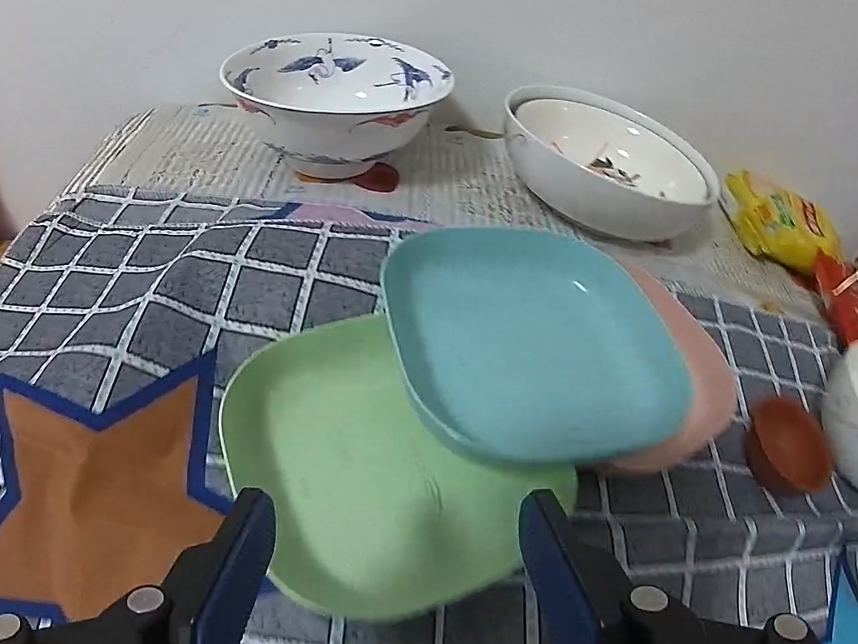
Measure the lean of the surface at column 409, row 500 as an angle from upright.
86 degrees
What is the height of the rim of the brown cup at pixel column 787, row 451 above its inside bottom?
1.8 cm
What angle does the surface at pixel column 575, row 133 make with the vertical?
34 degrees
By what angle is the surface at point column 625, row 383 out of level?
30 degrees
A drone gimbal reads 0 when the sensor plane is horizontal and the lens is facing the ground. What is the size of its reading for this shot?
44 degrees
